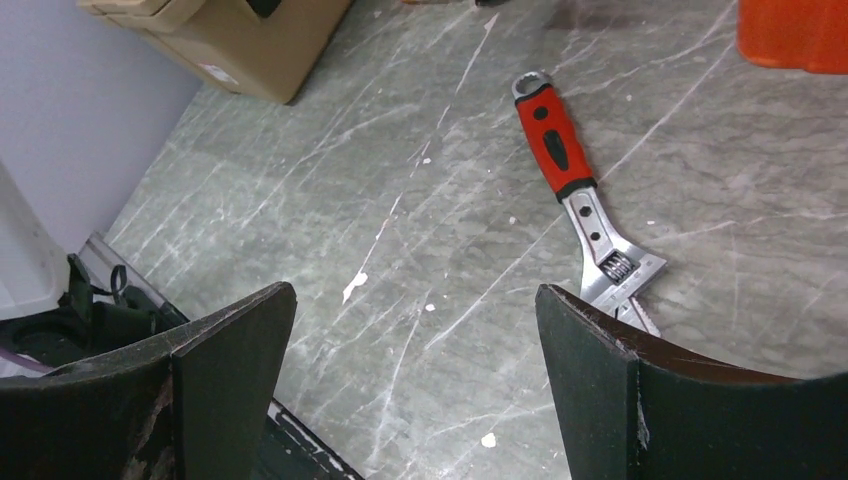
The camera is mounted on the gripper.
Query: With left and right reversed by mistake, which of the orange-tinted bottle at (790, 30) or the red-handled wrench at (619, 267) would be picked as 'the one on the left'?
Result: the orange-tinted bottle
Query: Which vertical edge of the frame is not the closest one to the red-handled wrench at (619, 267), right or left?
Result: left
